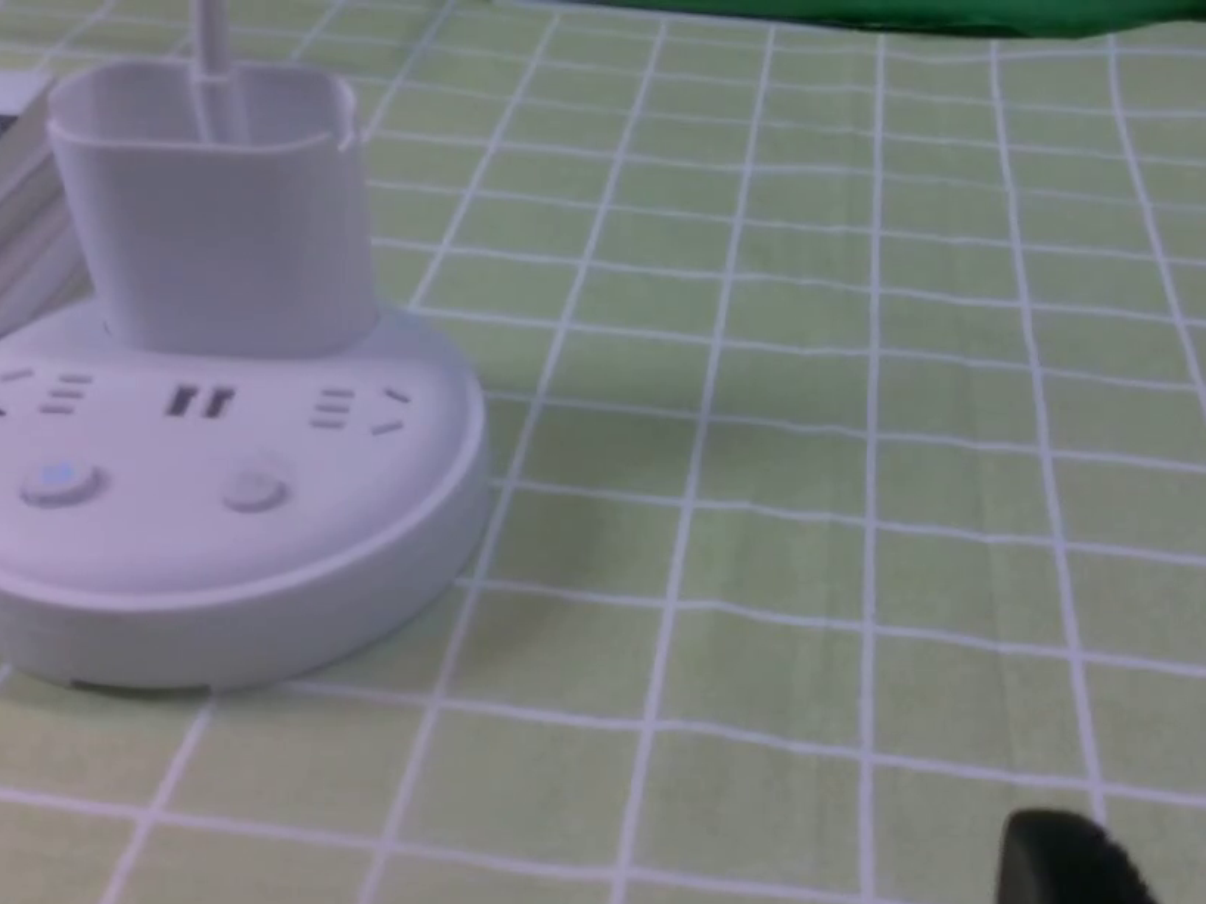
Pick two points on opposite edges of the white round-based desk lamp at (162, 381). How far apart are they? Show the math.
Real size ≈ 13.6 cm
Opposite edges: (49, 122), (291, 676)
Size in the image = sqrt((291 - 49)^2 + (676 - 122)^2) = 605 px
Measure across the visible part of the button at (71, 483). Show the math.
Real size ≈ 1.6 cm
Opposite edges: (22, 483), (100, 483)
Size in the image = 100 - 22 = 78 px
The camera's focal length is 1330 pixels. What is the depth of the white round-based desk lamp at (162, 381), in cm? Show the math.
Depth = focal length * real size / size in the image = 1330 * 13.6 / 605 = 29.9 cm
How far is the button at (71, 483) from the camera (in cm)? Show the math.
Depth = focal length * real size / size in the image = 1330 * 1.6 / 78 = 27.3 cm
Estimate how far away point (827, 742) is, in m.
0.29
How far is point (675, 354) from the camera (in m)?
0.40
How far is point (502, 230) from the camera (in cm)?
44.9
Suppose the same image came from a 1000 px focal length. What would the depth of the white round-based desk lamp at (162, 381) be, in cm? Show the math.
Depth = focal length * real size / size in the image = 1000 * 13.6 / 605 = 22.5 cm
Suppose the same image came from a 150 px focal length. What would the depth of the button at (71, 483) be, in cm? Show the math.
Depth = focal length * real size / size in the image = 150 * 1.6 / 78 = 3.1 cm
